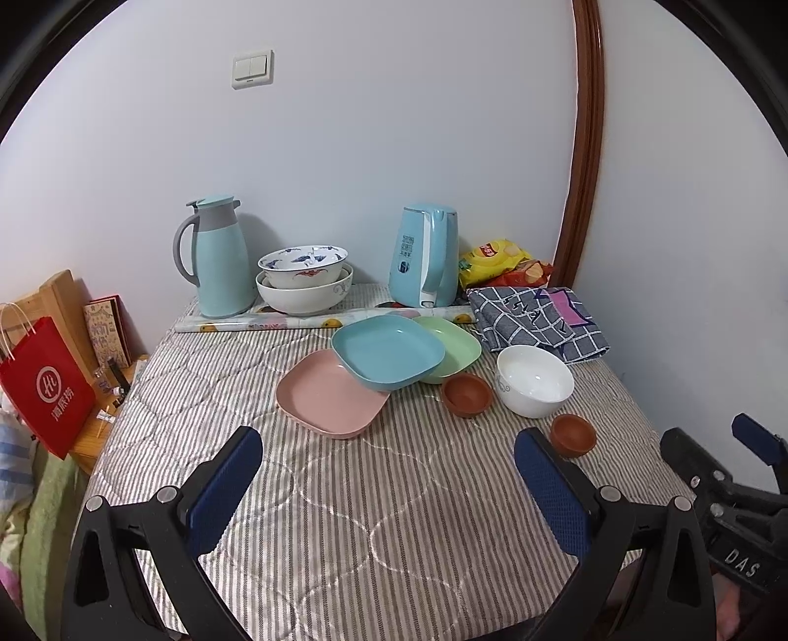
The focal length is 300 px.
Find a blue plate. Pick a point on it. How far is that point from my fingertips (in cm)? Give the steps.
Where the fingertips would meet: at (388, 422), depth ≈ 13.1 cm
Blue plate: at (387, 352), depth ≈ 44.7 cm
Ahead = object depth - fingertip depth = 44.7 - 13.1 = 31.6 cm
Right of the fingertips ≈ -0.3 cm
Down from the fingertips ≈ -2.0 cm
Straight-line distance = √(ahead² + right² + down²) = √(31.6² + (-0.3)² + (-2.0)²) = 31.7 cm
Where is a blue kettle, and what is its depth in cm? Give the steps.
Position in the image: (425, 267)
Opposite edges: (394, 254), (458, 258)
Apparent size = √((458 - 394)² + (258 - 254)²) = 64 px
Actual size ≈ 12.8 cm
Distance = focal length × actual size / apparent size = 300 × 12.8 / 64 = 60.0 cm
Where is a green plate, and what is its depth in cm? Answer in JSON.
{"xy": [463, 348], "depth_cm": 50.3}
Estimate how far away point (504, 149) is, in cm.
57.8
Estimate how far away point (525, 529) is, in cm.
26.5
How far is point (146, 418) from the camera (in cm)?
33.9
